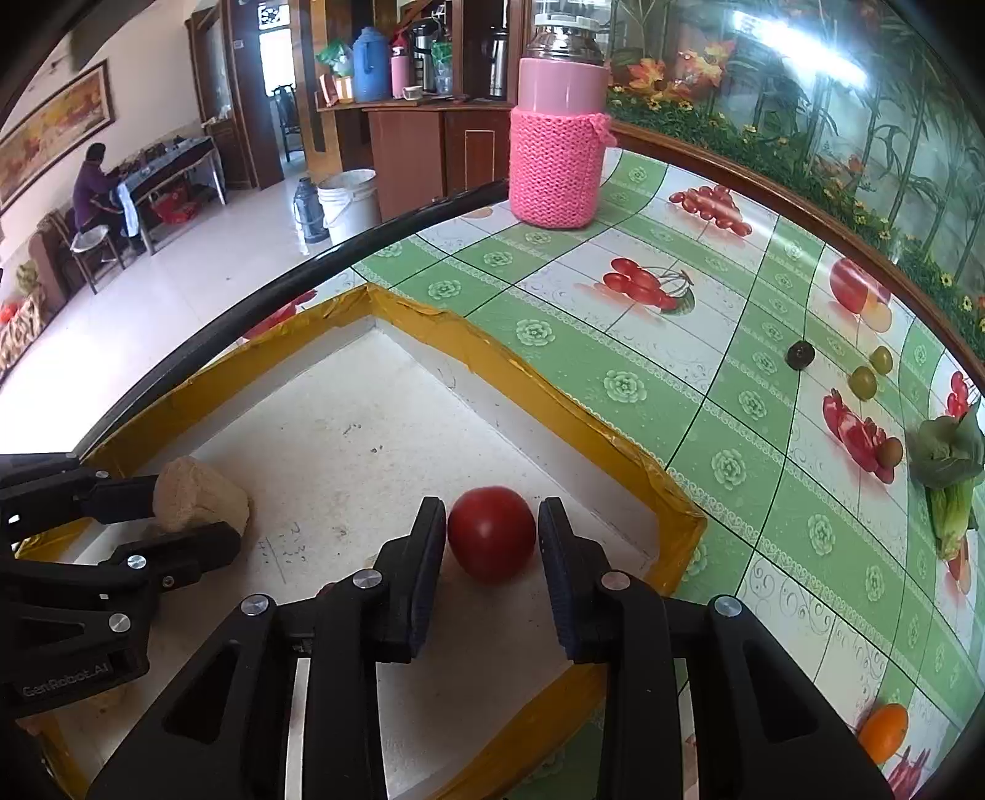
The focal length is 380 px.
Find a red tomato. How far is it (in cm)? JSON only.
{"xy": [490, 523], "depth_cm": 11.0}
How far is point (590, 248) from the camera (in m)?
0.27
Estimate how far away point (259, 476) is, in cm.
14.6
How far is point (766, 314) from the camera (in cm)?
23.5
